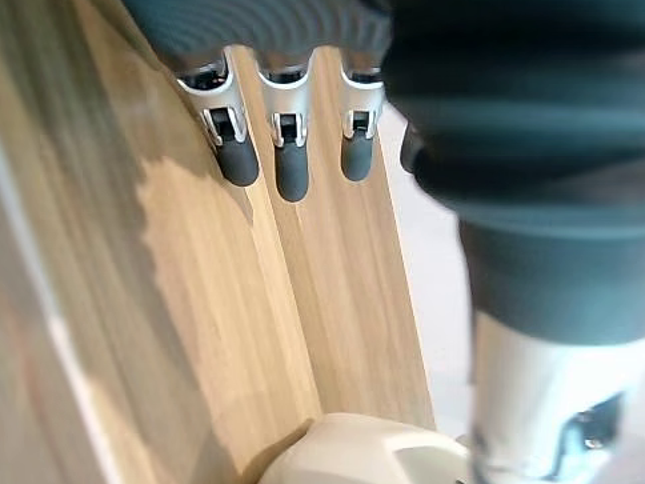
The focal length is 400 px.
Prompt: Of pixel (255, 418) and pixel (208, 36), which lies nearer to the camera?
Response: Pixel (208, 36) is nearer the lens.

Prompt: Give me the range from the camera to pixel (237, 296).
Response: 119mm, roughly.

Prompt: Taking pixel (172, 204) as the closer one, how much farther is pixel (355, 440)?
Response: 41mm farther.

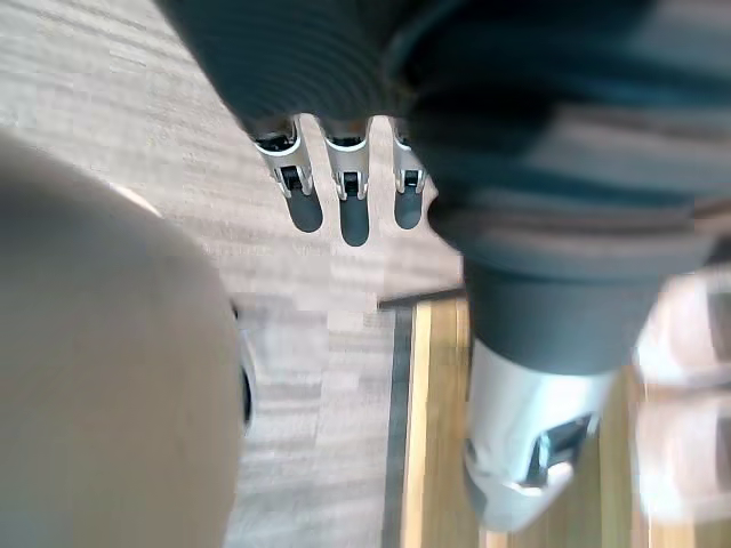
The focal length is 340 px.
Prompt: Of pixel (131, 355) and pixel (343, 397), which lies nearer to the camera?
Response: Pixel (131, 355) is nearer the lens.

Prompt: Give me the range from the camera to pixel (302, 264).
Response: 590mm, roughly.

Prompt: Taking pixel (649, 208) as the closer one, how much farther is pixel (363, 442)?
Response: 562mm farther.

